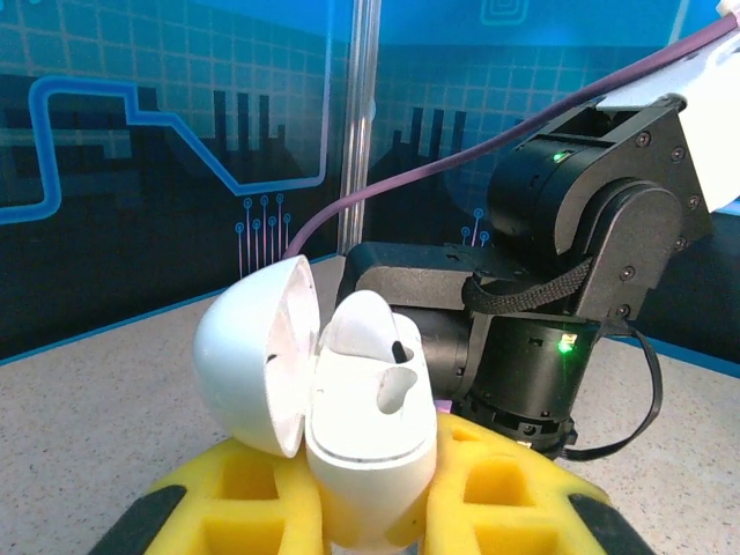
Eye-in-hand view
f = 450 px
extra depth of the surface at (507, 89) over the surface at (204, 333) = 0.672 m
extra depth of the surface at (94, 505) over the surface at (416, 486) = 0.264 m
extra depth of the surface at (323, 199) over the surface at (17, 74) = 0.446 m
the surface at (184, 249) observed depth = 0.672 m
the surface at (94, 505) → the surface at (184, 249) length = 0.411 m
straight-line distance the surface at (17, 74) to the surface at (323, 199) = 0.523 m
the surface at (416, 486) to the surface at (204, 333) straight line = 0.037 m
